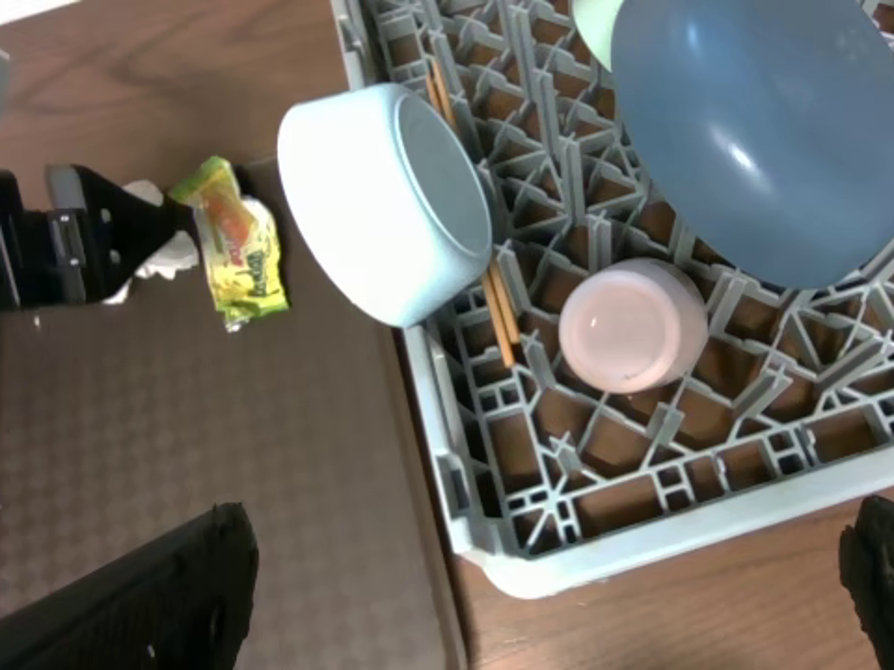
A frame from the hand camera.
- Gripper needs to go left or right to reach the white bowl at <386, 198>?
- Left.
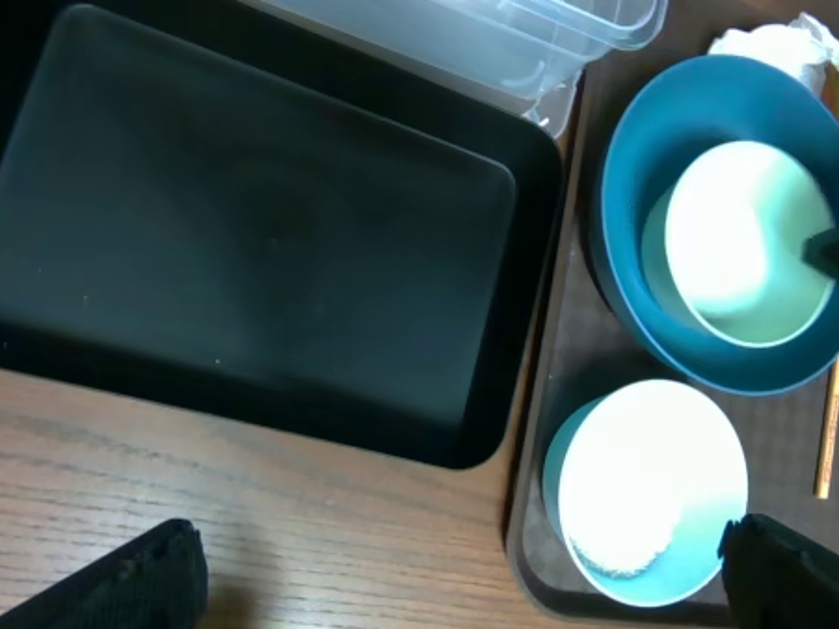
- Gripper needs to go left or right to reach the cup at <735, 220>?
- Right.
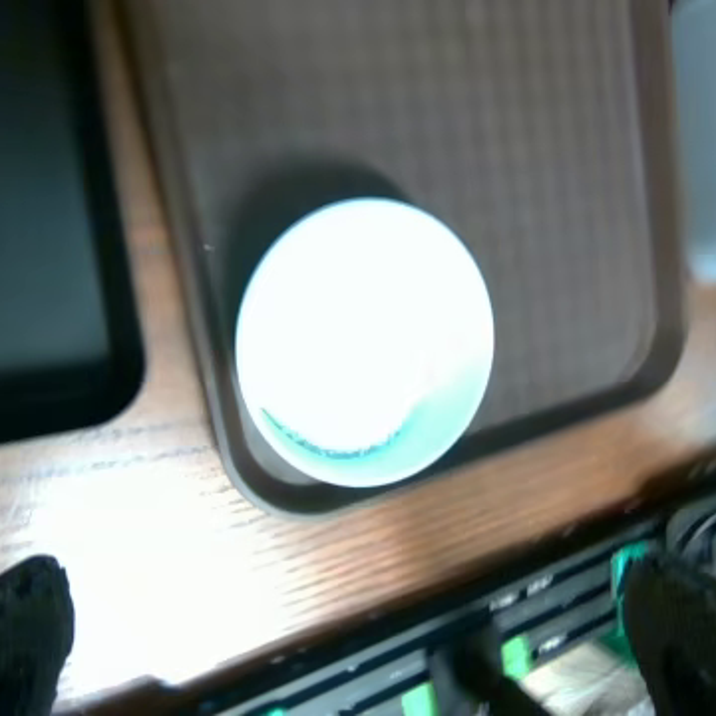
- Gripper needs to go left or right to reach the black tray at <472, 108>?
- Right.
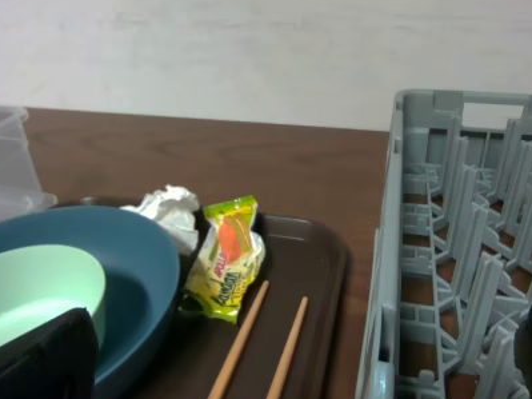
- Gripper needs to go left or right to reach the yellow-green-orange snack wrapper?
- Left.
